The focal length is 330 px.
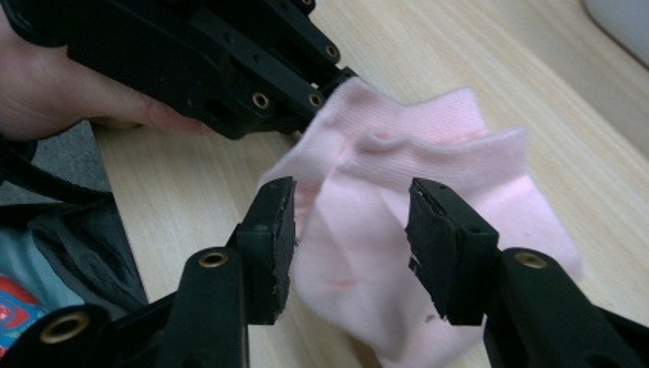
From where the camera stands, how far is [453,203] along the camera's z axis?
0.261ft

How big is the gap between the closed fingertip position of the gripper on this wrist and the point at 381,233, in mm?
17

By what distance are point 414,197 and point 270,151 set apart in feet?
0.29

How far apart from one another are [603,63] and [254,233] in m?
0.21

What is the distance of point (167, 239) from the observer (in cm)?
14.7

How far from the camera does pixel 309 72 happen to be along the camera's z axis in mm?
131

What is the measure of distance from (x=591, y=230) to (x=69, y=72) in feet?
0.68

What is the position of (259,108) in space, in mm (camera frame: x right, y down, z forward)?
(-19, -22, 97)

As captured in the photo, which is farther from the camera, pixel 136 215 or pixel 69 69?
pixel 136 215

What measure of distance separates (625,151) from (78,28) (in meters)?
0.22

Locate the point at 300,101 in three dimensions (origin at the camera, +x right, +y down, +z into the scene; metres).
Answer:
(-0.008, -0.027, 0.109)

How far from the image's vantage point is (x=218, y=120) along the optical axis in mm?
103

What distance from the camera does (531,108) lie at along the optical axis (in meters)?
0.17

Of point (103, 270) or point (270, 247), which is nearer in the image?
point (270, 247)

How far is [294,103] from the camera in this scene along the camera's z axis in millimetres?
109

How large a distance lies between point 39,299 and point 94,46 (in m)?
0.15

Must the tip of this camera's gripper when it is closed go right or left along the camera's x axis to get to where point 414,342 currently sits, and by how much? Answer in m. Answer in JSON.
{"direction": "right", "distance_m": 0.025}

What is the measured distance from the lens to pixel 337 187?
12.6 cm

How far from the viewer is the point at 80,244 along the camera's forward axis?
7.29 inches

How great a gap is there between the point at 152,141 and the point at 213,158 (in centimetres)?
3.4

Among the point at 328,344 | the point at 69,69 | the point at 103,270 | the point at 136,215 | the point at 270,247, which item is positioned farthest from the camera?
the point at 103,270

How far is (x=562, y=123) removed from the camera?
166 millimetres

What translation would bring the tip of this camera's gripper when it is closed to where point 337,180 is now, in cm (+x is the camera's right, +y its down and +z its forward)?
(-0.4, -0.8, 1.4)

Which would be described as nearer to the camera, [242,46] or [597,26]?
[242,46]

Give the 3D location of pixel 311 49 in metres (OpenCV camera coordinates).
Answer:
(-0.005, -0.049, 0.122)

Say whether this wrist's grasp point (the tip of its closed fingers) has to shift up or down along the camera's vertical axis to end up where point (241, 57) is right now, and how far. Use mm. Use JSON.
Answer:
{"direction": "up", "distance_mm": 43}

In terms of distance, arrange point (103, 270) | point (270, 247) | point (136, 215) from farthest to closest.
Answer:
point (103, 270) > point (136, 215) > point (270, 247)
